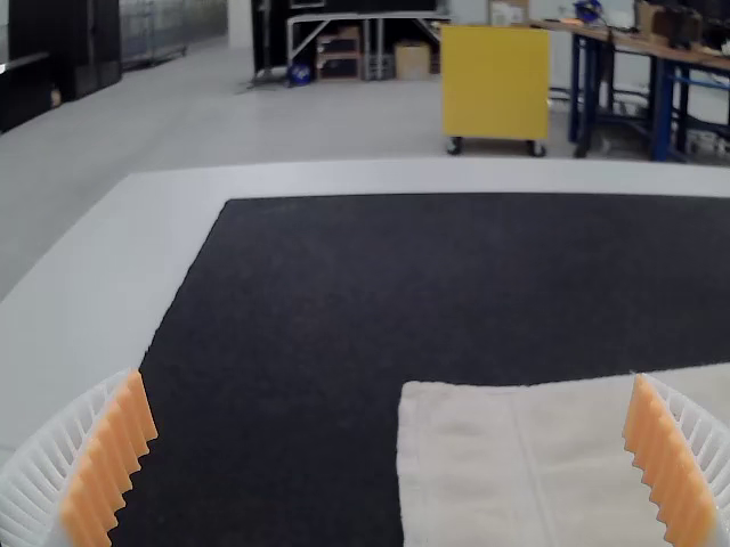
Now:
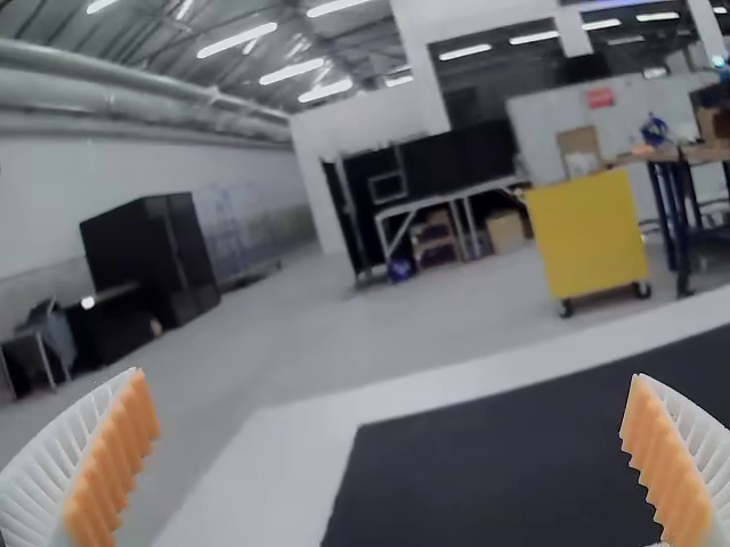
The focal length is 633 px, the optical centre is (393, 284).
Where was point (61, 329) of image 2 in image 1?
out of view
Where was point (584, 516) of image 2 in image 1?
[444, 334]
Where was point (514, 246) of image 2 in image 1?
[417, 77]
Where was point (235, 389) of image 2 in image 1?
[115, 163]
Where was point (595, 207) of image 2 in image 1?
[509, 59]
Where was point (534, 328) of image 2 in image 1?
[418, 156]
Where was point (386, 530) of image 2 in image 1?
[234, 306]
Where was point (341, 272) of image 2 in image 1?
[242, 67]
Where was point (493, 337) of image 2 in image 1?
[375, 155]
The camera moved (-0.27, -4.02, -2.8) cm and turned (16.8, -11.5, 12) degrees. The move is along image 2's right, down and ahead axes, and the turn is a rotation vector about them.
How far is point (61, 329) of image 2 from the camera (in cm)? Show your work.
In image 1: out of view, so can't triangulate
Estimated depth ~ 494.0 cm
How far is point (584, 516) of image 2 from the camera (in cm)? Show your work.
In image 1: (444, 334)
Lens distortion: too large to triangulate
Estimated depth ~ 52.3 cm
